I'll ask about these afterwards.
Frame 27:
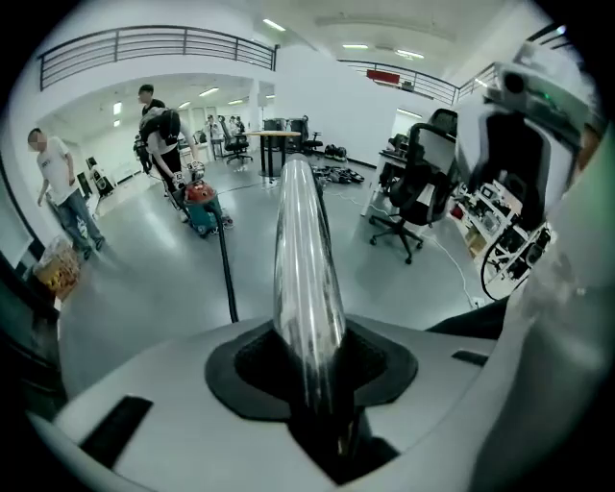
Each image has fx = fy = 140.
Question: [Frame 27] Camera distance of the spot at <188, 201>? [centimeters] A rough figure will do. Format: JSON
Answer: {"result_cm": 102}

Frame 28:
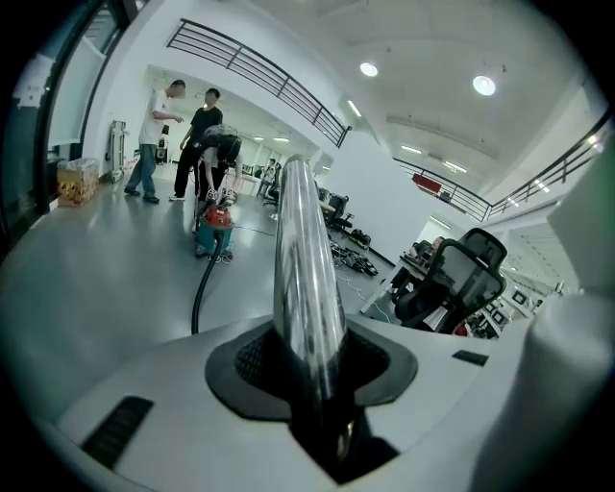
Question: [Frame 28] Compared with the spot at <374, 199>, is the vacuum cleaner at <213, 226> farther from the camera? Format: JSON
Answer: {"result": false}

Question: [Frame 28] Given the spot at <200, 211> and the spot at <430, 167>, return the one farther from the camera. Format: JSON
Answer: {"result": "spot at <430, 167>"}

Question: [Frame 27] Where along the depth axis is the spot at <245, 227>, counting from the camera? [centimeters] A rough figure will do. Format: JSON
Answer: {"result_cm": 139}

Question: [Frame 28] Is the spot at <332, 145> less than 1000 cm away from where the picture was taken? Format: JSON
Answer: {"result": true}

